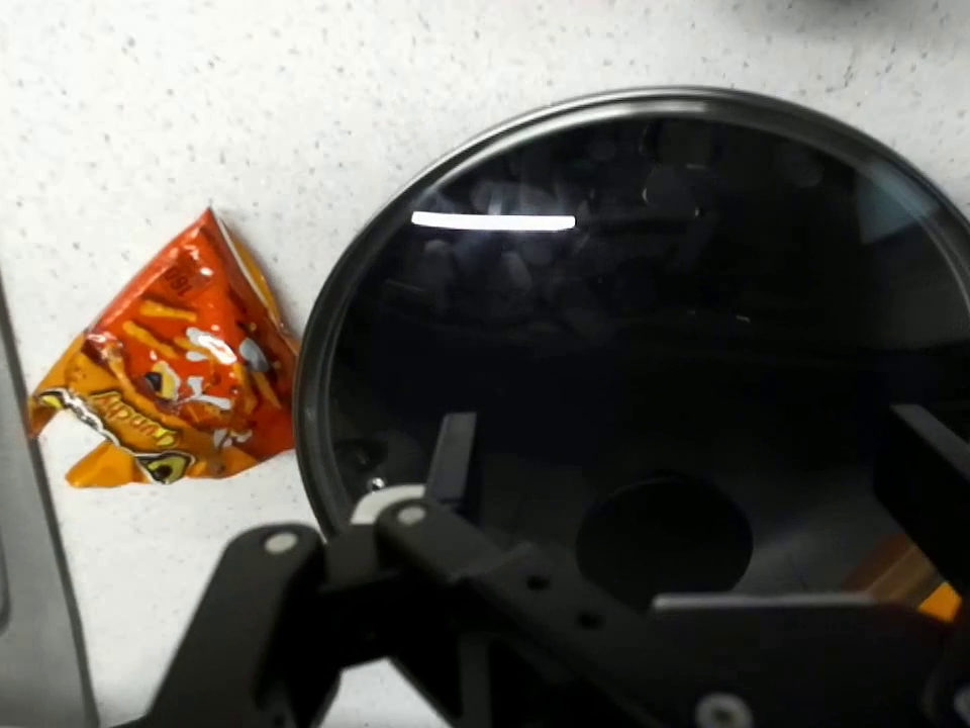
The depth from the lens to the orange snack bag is 11.8 inches.
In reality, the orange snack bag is 4.4 inches wide.
